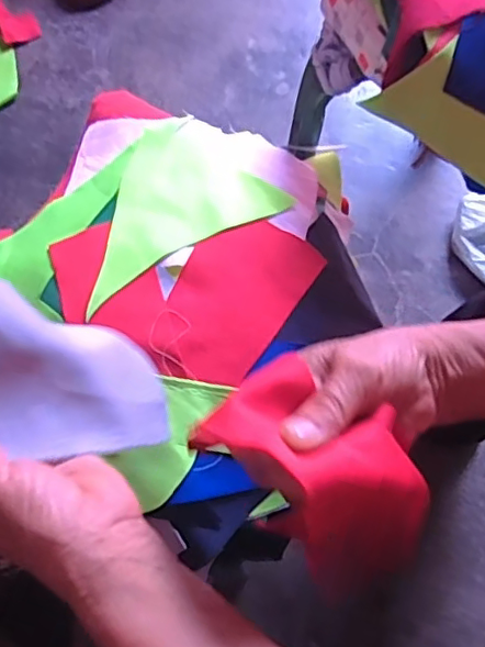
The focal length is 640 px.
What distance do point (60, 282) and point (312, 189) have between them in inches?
9.04

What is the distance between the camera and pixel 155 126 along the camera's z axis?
22.44 inches

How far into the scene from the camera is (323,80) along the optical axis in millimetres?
559

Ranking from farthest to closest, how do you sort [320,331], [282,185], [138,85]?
[138,85]
[282,185]
[320,331]

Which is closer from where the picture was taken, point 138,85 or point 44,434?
point 44,434

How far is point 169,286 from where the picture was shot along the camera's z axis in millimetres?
478

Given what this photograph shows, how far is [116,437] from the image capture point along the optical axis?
1.158ft

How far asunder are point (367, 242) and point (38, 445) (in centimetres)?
66.1

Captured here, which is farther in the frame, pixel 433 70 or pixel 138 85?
pixel 138 85

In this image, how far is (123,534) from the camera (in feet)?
0.959

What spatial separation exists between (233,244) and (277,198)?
2.54 inches

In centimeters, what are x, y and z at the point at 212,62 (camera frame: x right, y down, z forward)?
(-4.9, -39.3, 101.9)

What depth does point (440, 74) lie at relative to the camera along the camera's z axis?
1.472ft

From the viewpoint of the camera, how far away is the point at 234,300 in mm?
484

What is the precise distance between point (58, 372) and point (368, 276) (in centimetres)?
62.0

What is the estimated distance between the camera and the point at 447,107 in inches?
17.96

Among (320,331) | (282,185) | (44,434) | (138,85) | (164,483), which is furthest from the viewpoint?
(138,85)

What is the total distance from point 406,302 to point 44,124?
0.584 meters

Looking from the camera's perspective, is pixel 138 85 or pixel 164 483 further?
pixel 138 85

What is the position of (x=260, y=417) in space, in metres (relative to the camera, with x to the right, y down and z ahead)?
(0.008, 0.045, 0.297)

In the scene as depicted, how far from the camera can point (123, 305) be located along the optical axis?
46.9 centimetres

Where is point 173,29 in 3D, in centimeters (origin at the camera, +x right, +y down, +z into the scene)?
(-10.9, -45.2, 104.1)

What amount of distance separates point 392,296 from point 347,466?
2.046ft
